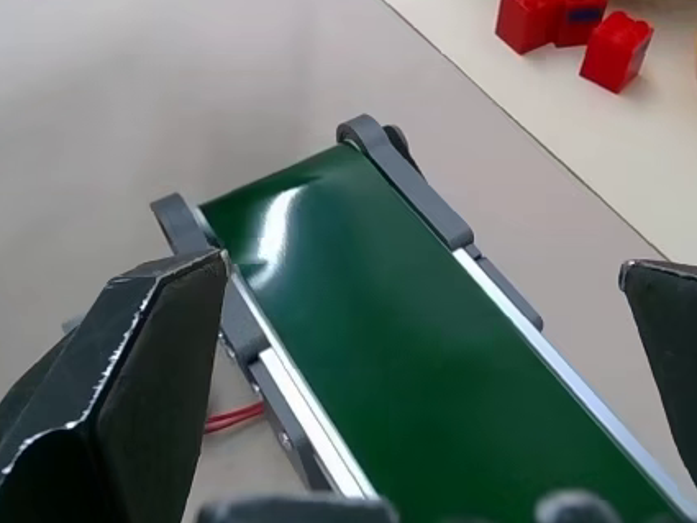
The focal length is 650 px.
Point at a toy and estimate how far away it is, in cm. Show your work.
Location: (615, 50)
Endpoints: (602, 85), (629, 16)
Span in pixels = sqrt((629 - 602)^2 + (85 - 16)^2) = 74 px
True span ≈ 4.5 cm
Depth = focal length * true span / span in pixels = 650 * 4.5 / 74 = 39.5 cm
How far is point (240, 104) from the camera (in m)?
0.42
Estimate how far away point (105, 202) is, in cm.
36.6
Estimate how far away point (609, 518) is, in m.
0.05
